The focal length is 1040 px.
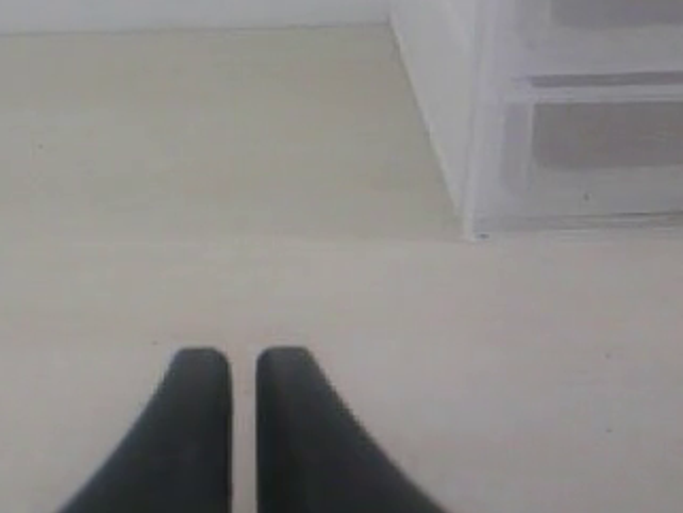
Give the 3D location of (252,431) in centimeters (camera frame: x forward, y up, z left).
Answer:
(10.9, -1.8, 0.9)

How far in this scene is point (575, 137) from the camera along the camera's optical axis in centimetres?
46.7

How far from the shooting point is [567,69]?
44.5 cm

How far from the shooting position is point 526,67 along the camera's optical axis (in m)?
0.44

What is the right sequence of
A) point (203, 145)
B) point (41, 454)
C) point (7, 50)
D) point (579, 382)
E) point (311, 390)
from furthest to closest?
point (7, 50), point (203, 145), point (579, 382), point (41, 454), point (311, 390)

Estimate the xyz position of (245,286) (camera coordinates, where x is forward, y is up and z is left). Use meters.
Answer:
(0.452, -0.013, 0.041)

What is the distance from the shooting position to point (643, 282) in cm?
46.1

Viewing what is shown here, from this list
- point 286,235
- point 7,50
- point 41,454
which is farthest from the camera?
point 7,50

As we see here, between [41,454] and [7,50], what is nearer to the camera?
[41,454]

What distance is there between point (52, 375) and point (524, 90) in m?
0.23

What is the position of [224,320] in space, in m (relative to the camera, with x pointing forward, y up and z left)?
(0.433, -0.026, 0.048)

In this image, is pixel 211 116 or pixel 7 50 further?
pixel 7 50

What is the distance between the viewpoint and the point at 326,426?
0.316ft

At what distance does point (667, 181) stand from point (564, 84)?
0.241 feet

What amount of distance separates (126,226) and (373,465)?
1.347 ft

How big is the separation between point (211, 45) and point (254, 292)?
0.26 meters

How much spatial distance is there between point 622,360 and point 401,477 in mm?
346

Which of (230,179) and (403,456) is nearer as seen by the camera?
(403,456)

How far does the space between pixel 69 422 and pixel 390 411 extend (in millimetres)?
118

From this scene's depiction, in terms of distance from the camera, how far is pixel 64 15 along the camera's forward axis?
0.66 meters

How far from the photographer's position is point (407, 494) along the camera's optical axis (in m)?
0.09

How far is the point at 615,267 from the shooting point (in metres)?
0.47

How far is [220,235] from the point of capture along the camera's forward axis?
1.585 feet
